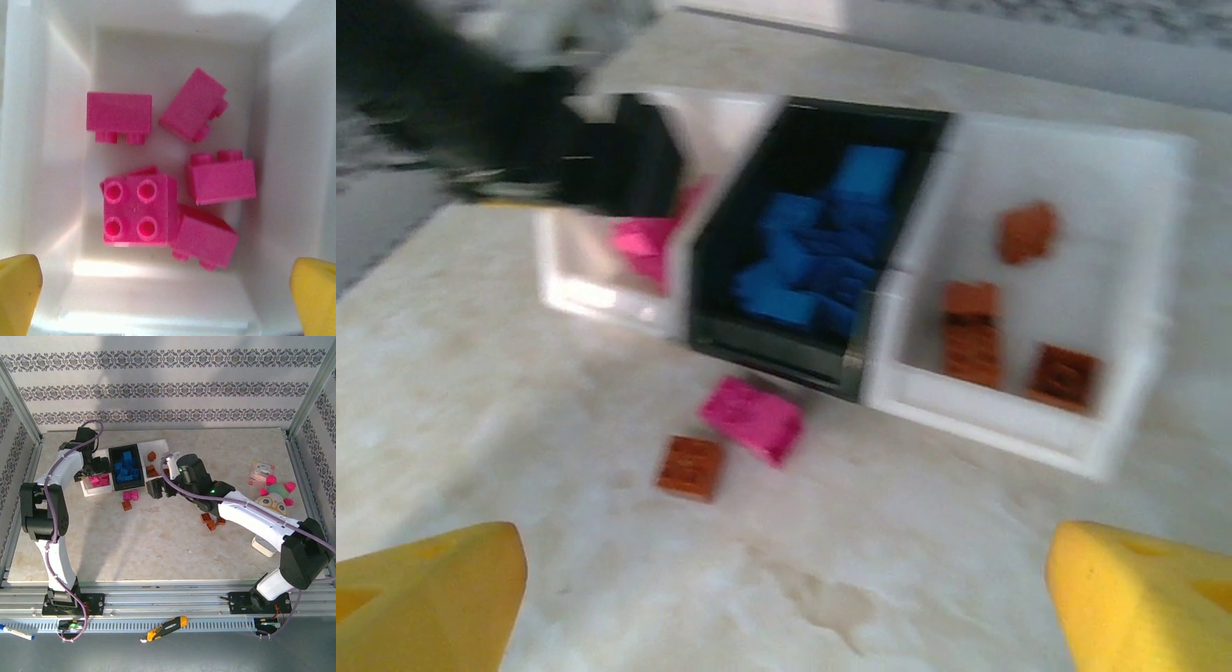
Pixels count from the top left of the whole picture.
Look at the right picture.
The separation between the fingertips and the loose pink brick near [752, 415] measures 22.4 cm.
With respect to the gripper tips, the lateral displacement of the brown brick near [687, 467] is 5.5 cm left.
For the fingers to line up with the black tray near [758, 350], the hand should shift 1.5 cm left.
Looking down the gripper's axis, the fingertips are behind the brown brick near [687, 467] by 18.3 cm.
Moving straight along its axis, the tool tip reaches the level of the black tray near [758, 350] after 22.1 cm.
